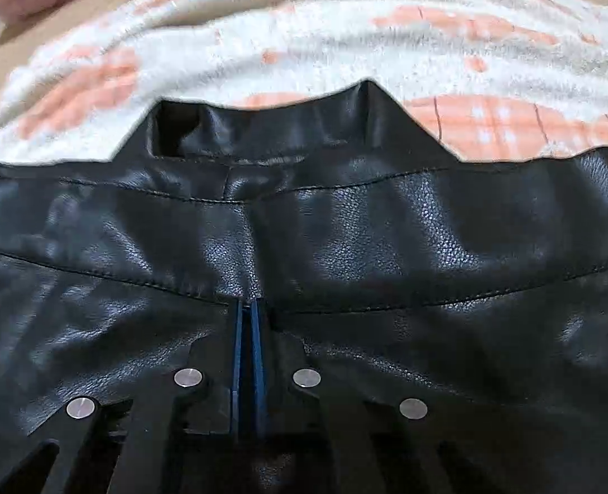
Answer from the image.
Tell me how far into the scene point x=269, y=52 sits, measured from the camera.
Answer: 213 mm
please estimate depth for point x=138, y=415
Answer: 59 mm
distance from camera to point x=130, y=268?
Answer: 116 mm
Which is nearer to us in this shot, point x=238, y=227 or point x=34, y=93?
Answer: Point x=238, y=227
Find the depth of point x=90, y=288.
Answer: 115 mm
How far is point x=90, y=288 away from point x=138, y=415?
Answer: 77 mm
